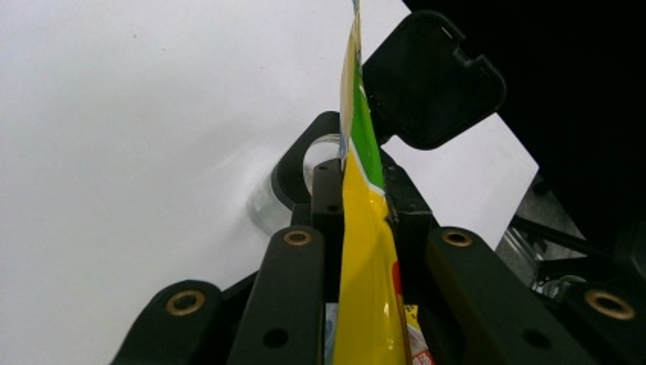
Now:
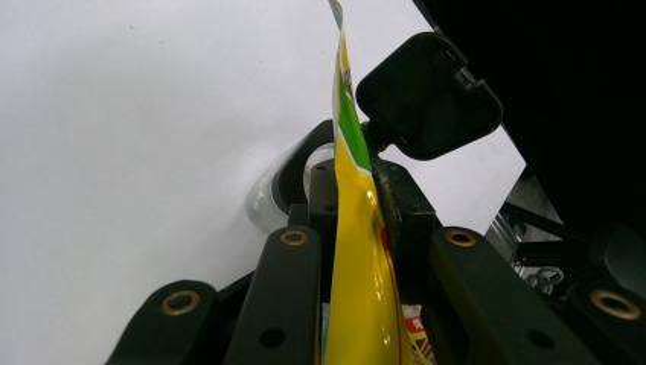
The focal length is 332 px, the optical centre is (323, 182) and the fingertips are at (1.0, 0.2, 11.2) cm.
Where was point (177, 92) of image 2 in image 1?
[178, 96]
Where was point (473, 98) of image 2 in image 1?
[473, 75]
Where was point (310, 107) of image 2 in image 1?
[310, 110]
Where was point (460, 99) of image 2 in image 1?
[460, 78]
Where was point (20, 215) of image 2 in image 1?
[18, 215]
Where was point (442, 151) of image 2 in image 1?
[446, 138]
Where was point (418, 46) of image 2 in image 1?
[413, 25]
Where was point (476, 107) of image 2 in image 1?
[477, 85]
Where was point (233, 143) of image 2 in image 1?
[234, 145]
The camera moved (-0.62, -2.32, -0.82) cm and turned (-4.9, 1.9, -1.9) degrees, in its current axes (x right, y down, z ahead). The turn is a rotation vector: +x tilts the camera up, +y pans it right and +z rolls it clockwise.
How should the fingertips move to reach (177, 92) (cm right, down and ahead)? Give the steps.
Same point in image 1: (178, 96)
Lens distortion: small
Without the rotation = (178, 96) rotated by (4.9, -1.9, 1.9) degrees = (164, 58)
Parallax in y = 58 - 92 = -34 px
Pixels from centre = 58 - 182 = -124 px
Depth = (focal length · move down - pixels from centre · move ahead) / parallax = (332 · (-2.32) - (-124) · (-0.82)) / (-34) = (-770.24 - 101.68) / (-34) = -871.92 / (-34) = 25.6 cm
Right of the camera ≈ -11.3 cm
Down from the camera ≈ -7.1 cm
Offset = (right, down, depth) - fingertips = (-11.3, -7.1, 25.6) - (1.0, 0.2, 11.2) = (-12.3, -7.3, 14.4) cm
Is that point where the fingertips would close? no
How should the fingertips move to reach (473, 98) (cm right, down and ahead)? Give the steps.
Same point in image 1: (473, 75)
Lens distortion: small
Without the rotation = (473, 75) rotated by (4.9, -1.9, 1.9) degrees = (468, 50)
Parallax in y = 50 - 98 = -48 px
Pixels from centre = 50 - 182 = -132 px
Depth = (focal length · move down - pixels from centre · move ahead) / parallax = (332 · (-2.32) - (-132) · (-0.82)) / (-48) = (-770.24 - 108.24) / (-48) = -878.48 / (-48) = 18.3 cm
Right of the camera = (x - centre x) · depth / focal length = (473 - 323) · 18.3 / 332 = 8.3 cm
Down from the camera = (y - centre y) · depth / focal length = (98 - 182) · 18.3 / 332 = -4.6 cm
Offset = (right, down, depth) - fingertips = (8.3, -4.6, 18.3) - (1.0, 0.2, 11.2) = (7.3, -4.8, 7.1) cm
Is that point where the fingertips would close? no
